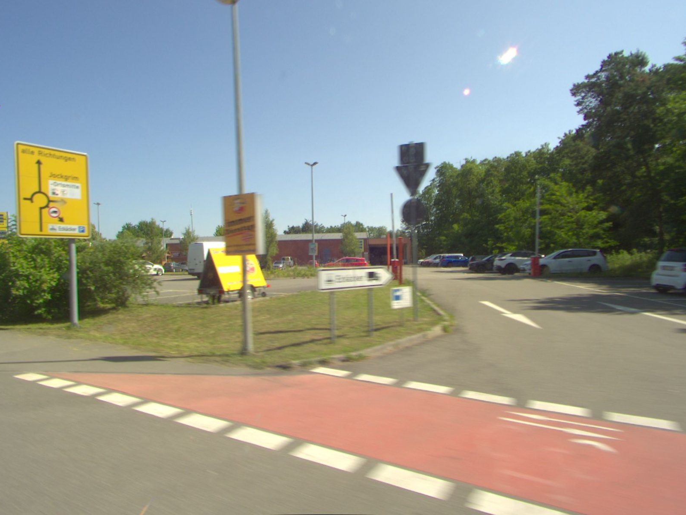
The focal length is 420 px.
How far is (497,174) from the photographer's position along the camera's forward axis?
71.1 meters

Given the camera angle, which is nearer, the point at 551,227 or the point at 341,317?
the point at 341,317

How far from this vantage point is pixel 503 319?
34.2 ft

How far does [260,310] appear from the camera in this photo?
11.9 metres

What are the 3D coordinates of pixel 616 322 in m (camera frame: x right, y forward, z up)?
(6.17, 9.85, -1.43)

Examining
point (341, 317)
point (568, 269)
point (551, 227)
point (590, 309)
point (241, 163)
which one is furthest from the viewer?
point (551, 227)

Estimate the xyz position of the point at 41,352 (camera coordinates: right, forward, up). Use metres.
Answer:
(-5.26, 7.05, -1.60)

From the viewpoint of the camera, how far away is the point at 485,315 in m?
11.0

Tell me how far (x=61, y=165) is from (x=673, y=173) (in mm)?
26626

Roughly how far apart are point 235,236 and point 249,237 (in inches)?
11.3

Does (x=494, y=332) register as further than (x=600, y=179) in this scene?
No

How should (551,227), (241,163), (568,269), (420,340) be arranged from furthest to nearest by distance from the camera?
1. (551,227)
2. (568,269)
3. (420,340)
4. (241,163)

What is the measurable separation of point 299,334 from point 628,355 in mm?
5608

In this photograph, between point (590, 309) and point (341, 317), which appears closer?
point (341, 317)

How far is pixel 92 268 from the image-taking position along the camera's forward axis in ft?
42.6

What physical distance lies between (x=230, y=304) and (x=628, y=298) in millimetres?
12631

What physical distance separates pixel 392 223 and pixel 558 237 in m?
15.2

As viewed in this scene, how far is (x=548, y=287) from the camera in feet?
58.3

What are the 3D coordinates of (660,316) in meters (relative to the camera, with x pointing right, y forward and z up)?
(7.67, 10.59, -1.39)

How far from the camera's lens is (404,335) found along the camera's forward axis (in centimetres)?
815

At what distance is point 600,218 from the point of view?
3011 centimetres

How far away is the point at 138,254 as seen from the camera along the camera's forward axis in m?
13.7

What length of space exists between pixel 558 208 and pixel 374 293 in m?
20.7
